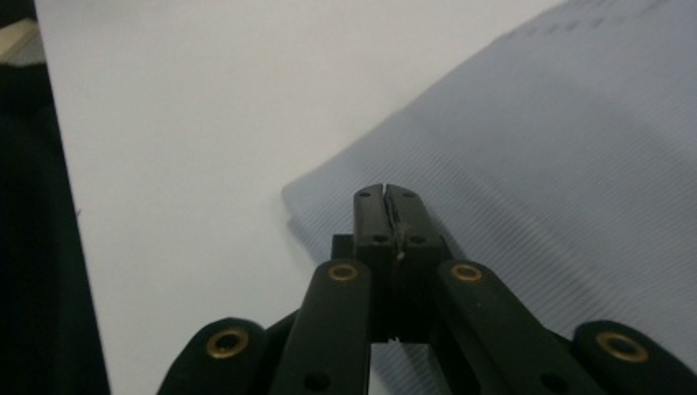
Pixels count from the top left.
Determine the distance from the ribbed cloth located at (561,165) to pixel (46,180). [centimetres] 24.1 centimetres
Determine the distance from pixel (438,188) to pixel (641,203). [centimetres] 6.0 centimetres
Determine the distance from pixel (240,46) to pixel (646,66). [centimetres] 19.4 centimetres
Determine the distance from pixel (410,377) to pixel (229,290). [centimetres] 8.2 centimetres
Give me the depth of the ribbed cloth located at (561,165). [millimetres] Estimated at 121 millimetres.
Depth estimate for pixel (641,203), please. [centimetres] The camera is 10.4 centimetres from pixel (641,203).
